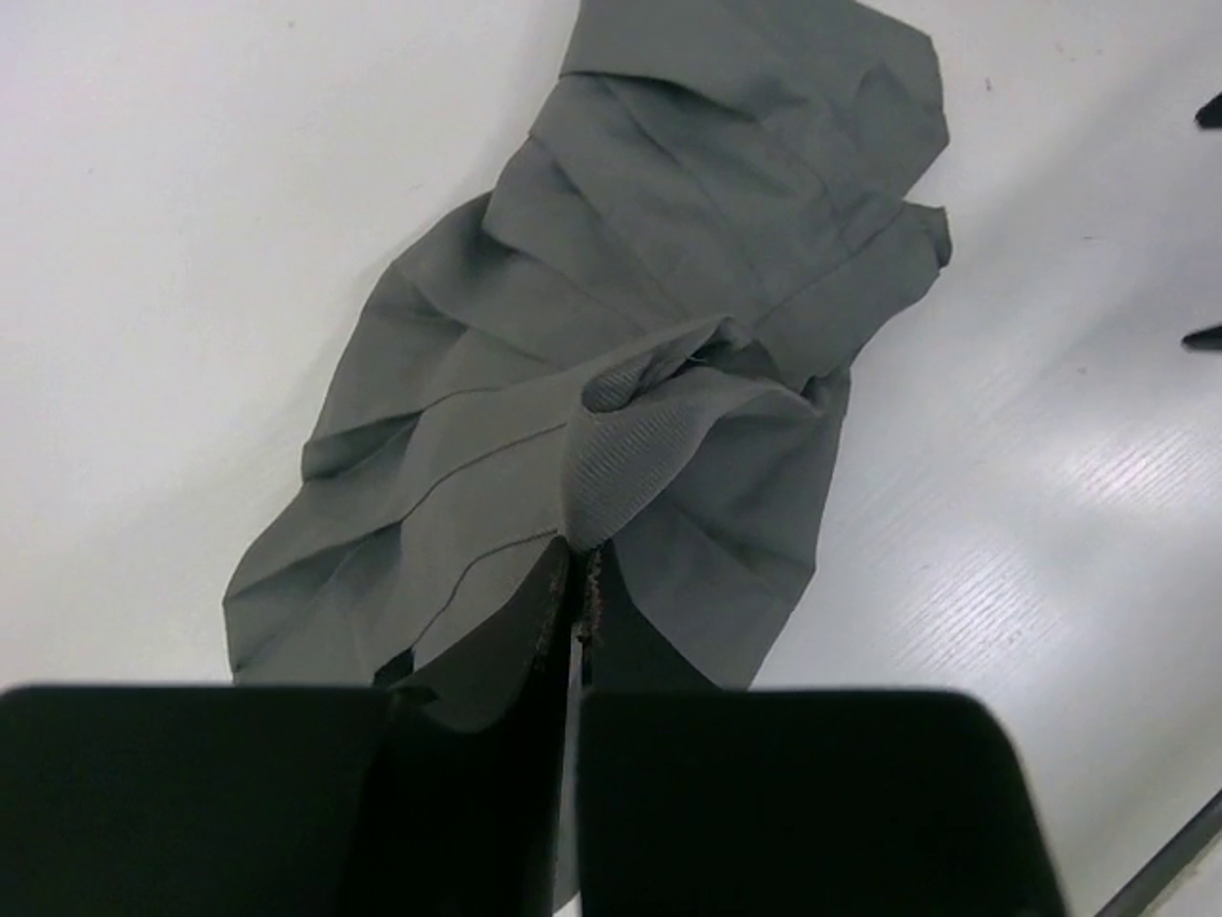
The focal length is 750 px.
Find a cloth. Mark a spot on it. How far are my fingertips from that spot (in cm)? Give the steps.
Where the fingertips would meet: at (580, 549), depth ≈ 14.9 cm
Cloth: at (621, 319), depth ≈ 34.5 cm
Forward = object depth - fingertip depth = 34.5 - 14.9 = 19.6 cm
Right of the fingertips ≈ 1.1 cm
Down from the fingertips ≈ -8.3 cm
Total distance = sqrt(forward^2 + right^2 + down^2) = sqrt(19.6^2 + 1.1^2 + (-8.3)^2) = 21.3 cm
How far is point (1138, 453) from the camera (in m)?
0.380
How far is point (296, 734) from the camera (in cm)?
3.3
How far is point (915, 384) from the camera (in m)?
0.378
